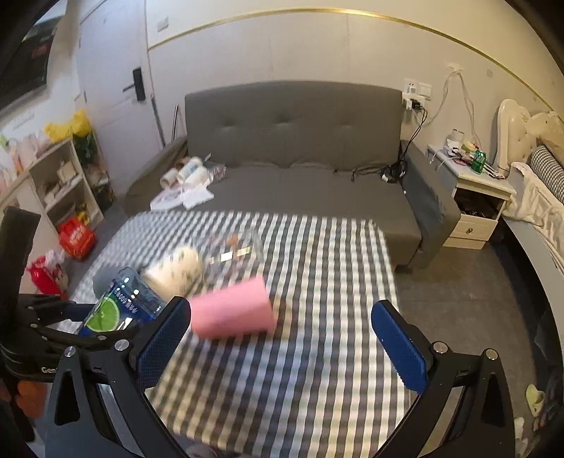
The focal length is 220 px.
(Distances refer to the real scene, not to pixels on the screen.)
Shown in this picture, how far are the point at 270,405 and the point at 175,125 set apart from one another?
1484 millimetres

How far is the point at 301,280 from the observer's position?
0.311 m

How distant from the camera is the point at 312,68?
0.846m

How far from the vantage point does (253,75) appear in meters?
0.914

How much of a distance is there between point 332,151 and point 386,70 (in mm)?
558

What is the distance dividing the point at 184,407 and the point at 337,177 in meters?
0.991

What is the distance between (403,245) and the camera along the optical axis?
2.326ft

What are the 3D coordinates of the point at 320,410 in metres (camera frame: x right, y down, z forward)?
(0.041, 0.185, 0.175)

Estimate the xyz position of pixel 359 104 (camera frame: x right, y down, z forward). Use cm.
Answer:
(36.4, -62.9, 84.9)

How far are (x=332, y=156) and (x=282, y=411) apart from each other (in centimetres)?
104.5

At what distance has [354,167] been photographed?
101.2cm

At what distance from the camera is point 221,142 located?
1071mm

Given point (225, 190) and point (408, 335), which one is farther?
point (225, 190)

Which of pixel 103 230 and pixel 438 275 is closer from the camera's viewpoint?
pixel 438 275

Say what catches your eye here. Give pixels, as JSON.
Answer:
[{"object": "white nightstand", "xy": [472, 197]}]

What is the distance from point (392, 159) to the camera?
944 millimetres

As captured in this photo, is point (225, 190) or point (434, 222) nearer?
point (434, 222)

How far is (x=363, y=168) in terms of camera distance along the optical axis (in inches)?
39.28
